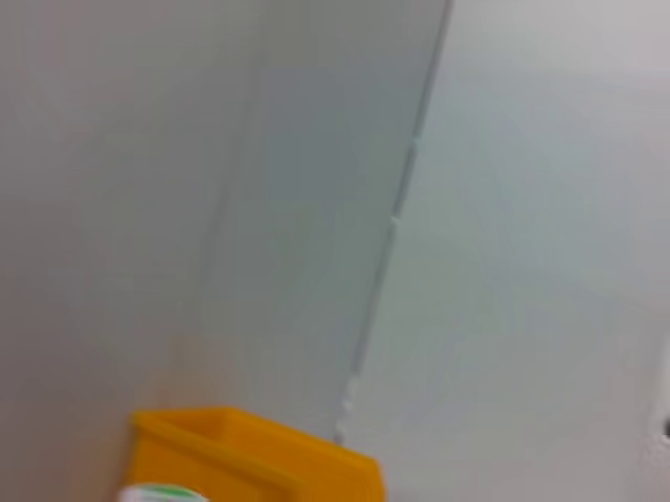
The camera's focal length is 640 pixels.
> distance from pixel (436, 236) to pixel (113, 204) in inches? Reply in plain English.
22.0 in
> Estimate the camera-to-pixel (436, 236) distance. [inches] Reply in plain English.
Approximately 37.4 in.
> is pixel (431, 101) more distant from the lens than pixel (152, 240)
Yes.
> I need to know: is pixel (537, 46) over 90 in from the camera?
No.
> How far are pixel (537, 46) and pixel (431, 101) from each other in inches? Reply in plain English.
roughly 6.5 in
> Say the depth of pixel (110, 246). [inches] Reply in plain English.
Looks like 19.8 in.
